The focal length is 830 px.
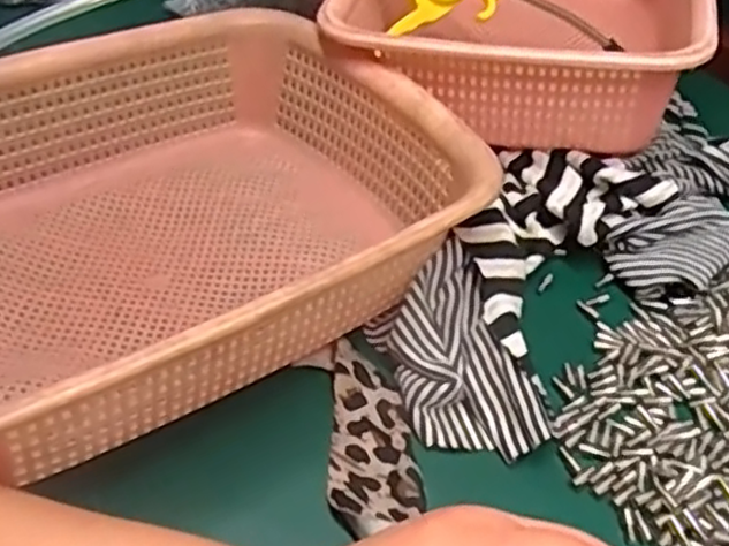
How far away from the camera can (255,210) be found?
45.7 centimetres

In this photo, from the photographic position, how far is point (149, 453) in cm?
34.0

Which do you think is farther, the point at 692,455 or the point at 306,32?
the point at 306,32

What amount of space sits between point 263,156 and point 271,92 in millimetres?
40

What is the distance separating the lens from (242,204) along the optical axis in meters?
0.460

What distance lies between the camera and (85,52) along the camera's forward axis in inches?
17.35

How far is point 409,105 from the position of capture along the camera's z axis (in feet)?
1.405

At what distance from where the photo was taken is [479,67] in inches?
17.09

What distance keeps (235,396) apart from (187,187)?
6.08 inches

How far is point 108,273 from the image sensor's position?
424 mm

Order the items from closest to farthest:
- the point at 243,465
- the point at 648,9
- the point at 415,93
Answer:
the point at 243,465 < the point at 415,93 < the point at 648,9

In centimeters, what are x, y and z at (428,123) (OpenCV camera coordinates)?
(3.3, -7.6, 42.0)

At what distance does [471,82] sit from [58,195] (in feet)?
0.766

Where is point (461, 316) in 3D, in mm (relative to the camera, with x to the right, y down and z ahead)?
(46, 20, 388)

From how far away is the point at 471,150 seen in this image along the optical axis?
393mm

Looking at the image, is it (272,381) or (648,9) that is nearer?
(272,381)

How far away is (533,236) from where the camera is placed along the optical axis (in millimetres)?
439

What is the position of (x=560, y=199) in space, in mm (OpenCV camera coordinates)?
(106, -39, 445)

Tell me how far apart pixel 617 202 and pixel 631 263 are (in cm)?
3.5

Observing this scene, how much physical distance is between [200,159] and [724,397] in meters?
0.317

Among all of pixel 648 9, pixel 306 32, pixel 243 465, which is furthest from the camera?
pixel 648 9

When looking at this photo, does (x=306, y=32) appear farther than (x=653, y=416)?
Yes

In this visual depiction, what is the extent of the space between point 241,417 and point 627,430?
173 mm
